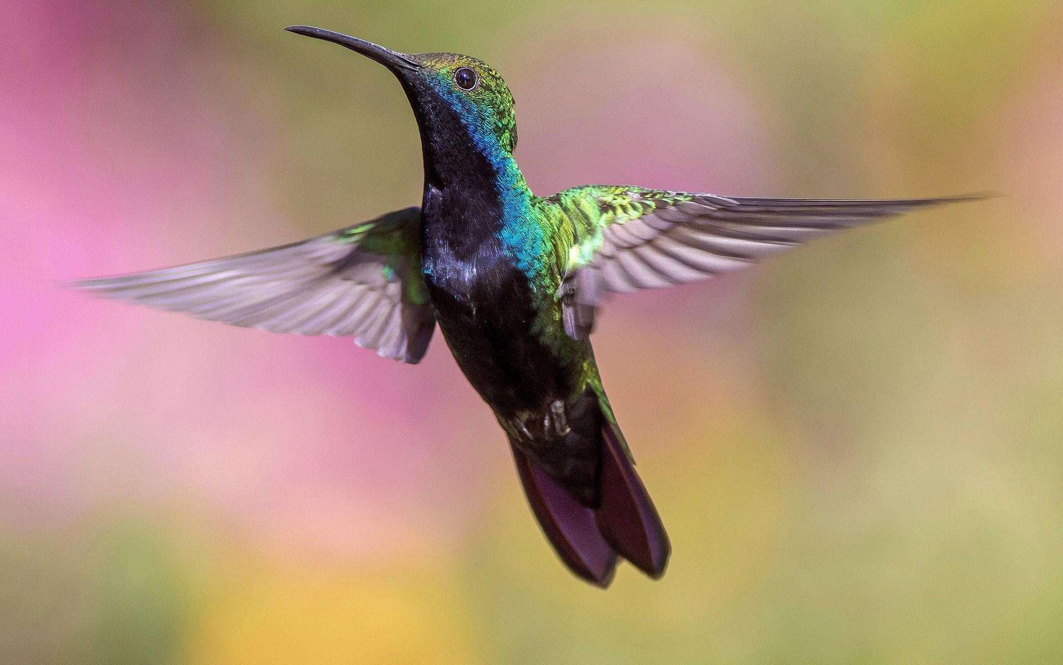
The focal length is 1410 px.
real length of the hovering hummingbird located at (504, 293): 0.12 meters
